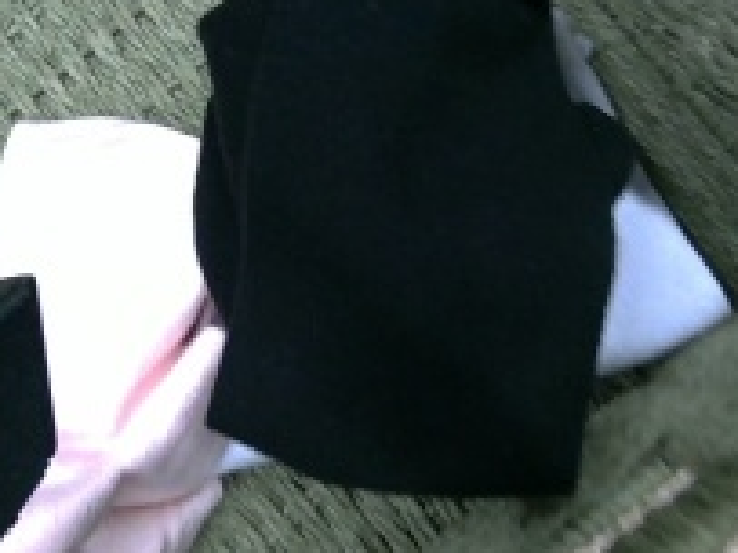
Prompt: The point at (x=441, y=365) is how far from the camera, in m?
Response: Around 0.173 meters.

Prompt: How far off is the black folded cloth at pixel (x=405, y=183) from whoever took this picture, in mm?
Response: Around 174 millimeters.

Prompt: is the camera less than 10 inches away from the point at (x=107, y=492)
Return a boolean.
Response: True

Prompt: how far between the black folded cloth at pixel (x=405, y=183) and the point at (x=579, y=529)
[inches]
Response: Around 3.2 inches.

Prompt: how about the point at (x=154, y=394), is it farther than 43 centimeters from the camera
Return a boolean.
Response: False

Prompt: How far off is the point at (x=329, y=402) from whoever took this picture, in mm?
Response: Around 176 millimeters.

